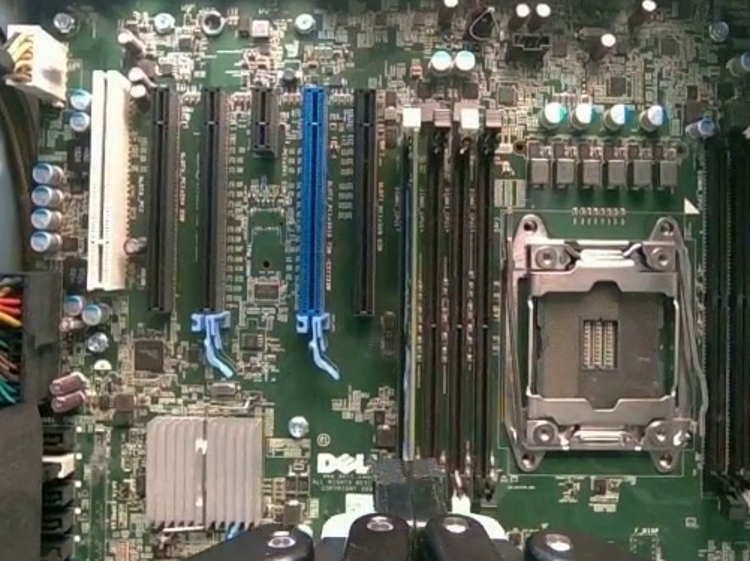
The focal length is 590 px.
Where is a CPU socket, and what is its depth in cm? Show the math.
Pixel: (595, 340)
Opposite edges: (602, 241), (602, 451)
Size in pixels = 451 − 241 = 210 px
Real size ≈ 8.4 cm
Distance from the camera = focal length × real size ÷ size in pixels = 590 × 8.4 ÷ 210 = 23.6 cm
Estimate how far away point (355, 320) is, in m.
0.241
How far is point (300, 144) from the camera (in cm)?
24.3
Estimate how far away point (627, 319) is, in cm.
23.8
